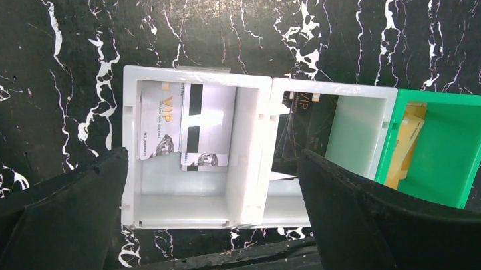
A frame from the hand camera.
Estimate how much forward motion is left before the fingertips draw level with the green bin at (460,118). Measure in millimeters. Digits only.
121

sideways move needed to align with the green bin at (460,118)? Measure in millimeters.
right: 272

